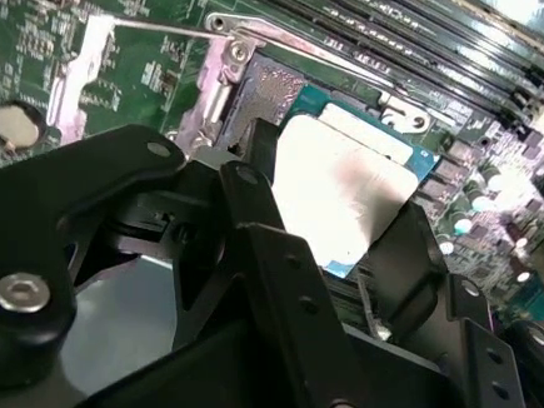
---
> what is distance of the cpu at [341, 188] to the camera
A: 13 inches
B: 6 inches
B
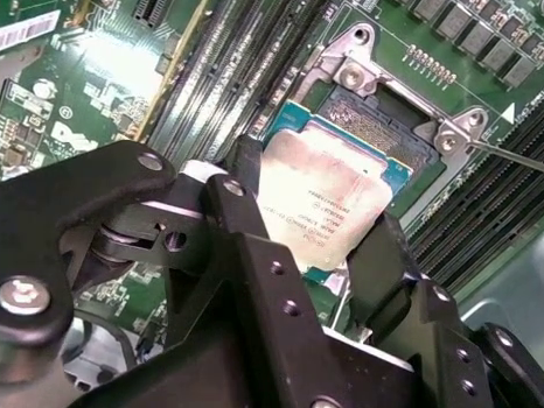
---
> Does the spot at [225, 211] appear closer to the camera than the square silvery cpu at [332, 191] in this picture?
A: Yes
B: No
A
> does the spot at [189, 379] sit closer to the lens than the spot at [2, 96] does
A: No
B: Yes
B
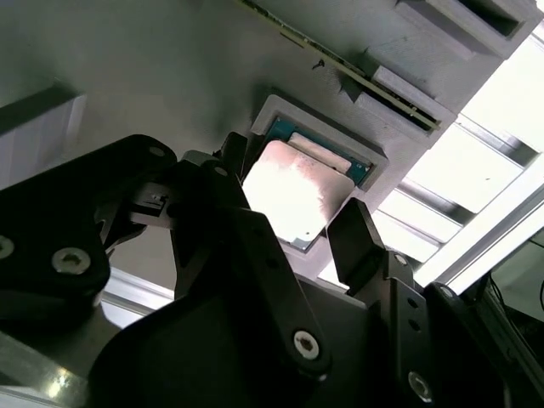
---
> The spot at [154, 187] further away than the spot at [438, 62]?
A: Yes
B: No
B
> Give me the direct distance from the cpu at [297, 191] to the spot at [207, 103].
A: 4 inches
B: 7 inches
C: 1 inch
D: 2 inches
D
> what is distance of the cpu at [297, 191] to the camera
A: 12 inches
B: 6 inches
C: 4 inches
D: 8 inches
B
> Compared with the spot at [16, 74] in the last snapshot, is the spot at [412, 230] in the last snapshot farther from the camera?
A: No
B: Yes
B
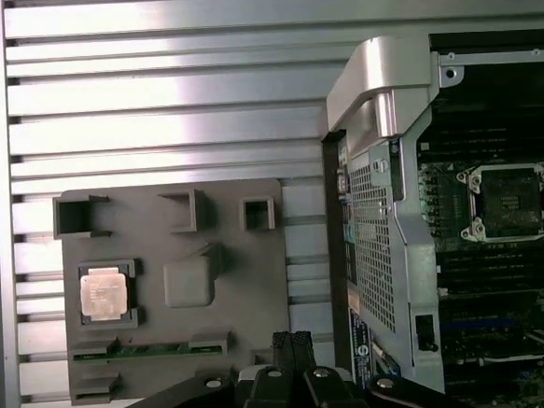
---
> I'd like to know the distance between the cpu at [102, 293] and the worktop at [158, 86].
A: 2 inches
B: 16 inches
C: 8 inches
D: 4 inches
C
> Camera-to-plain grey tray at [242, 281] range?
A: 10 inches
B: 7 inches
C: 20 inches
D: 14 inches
D
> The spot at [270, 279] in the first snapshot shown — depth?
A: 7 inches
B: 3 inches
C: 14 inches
B
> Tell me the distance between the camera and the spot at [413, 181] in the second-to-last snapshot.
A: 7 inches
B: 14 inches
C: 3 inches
A
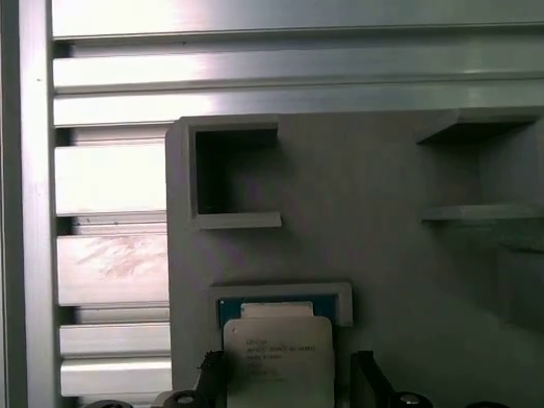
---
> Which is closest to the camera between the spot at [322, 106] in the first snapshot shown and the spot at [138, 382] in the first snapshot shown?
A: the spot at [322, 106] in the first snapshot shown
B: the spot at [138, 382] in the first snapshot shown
B
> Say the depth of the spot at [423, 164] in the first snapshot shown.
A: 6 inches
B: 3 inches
A
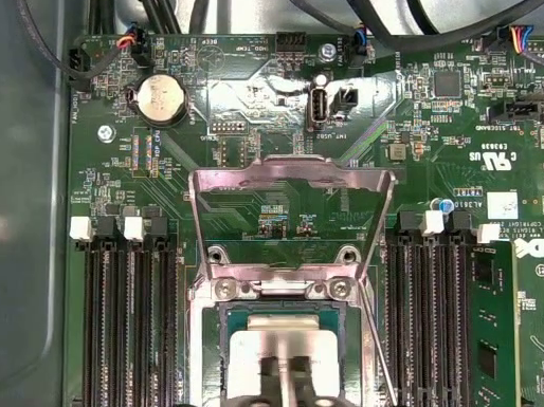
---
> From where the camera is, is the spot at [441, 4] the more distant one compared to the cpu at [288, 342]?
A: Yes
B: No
A
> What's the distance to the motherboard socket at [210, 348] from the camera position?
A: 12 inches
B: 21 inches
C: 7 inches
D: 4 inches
C
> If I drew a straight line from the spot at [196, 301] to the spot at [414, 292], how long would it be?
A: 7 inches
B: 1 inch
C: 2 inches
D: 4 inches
D
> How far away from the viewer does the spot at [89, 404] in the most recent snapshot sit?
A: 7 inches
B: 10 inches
A
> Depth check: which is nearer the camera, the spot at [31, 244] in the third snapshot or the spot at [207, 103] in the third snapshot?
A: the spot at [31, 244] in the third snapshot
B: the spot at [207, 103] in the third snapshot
A
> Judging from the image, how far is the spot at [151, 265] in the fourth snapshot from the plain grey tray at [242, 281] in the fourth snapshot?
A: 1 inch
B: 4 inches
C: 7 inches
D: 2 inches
B
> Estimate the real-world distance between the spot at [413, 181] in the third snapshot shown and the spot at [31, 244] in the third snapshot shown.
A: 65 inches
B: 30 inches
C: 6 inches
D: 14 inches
C
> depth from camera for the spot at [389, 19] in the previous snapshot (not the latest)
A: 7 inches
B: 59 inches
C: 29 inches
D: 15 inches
A
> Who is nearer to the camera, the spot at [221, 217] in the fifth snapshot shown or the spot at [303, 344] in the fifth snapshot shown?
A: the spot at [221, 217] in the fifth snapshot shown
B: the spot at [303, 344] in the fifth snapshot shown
A
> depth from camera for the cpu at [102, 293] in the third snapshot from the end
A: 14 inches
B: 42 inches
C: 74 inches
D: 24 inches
A
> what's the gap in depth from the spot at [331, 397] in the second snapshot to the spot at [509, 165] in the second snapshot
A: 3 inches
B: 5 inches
B
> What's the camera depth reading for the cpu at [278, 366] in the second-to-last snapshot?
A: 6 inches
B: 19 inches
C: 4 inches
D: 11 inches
A
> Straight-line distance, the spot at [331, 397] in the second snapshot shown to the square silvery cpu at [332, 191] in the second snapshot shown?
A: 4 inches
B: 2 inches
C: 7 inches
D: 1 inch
A
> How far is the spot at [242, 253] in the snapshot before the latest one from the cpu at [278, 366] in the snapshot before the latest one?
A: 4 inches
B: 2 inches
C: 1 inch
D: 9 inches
B
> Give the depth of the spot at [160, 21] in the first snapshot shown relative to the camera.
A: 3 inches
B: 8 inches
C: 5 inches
B
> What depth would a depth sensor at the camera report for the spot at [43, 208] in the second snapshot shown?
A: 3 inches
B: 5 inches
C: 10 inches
A
